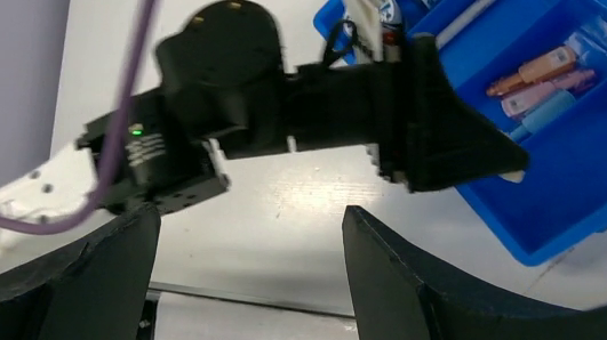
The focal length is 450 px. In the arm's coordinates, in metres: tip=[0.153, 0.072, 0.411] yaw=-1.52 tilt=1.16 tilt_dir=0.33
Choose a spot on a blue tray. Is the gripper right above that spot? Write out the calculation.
Blue tray: pixel (567, 199)
Spot straight below the gripper: (467, 240)
Error right in the image ≈ 0.094 m
Error up in the image ≈ 0.037 m
Image right, in the arm's axes = (cos(yaw), sin(yaw)) = (cos(-1.52), sin(-1.52)) = (0.051, -0.999)
Image up, in the arm's axes = (-sin(yaw), cos(yaw)) = (0.999, 0.051)
Move = error right · image right + error up · image up = 0.094 · (0.051, -0.999) + 0.037 · (0.999, 0.051) = (0.042, -0.092) m
Target = tip + move = (0.153, 0.072) + (0.042, -0.092) = (0.195, -0.020) m
Length of the move = √(0.042² + (-0.092)²) = 0.101 m
Lined up (within 0.02 m)? 0.101 ≥ 0.02, so no
